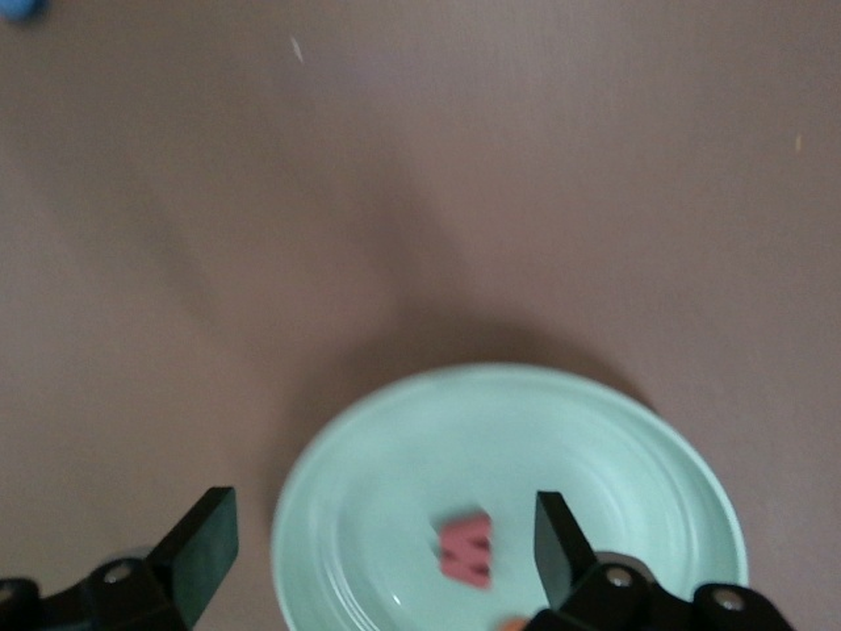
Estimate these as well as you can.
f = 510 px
Determine the left-right offset of the green plate near (631, 448) from the fingertips.
9.9 cm to the right
Suppose you drive the end effector forward by 11 cm. Would you still come up short of the green plate near (631, 448)?
no
